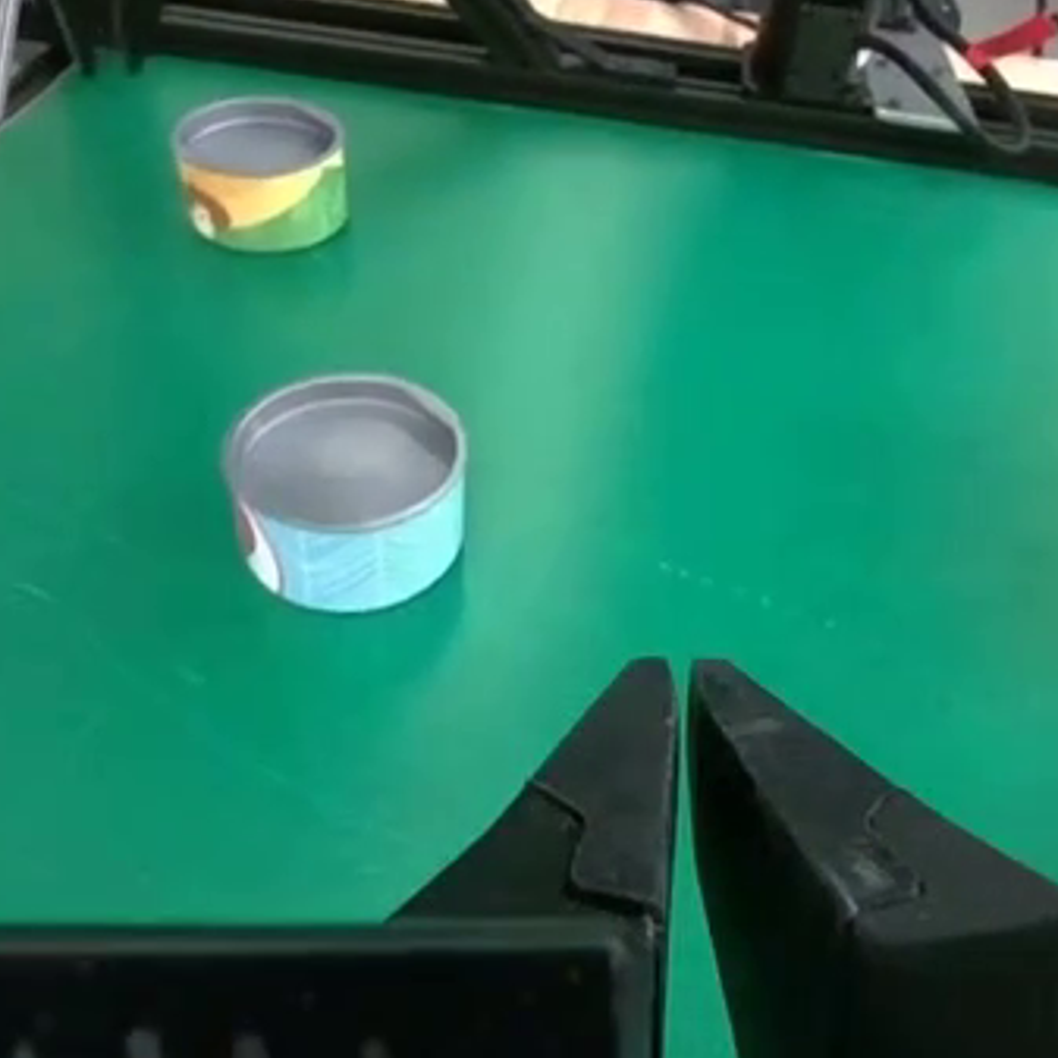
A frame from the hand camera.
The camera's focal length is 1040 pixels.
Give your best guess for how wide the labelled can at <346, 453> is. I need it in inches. 2.3 inches.
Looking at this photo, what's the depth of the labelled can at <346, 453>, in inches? 11.0 inches.
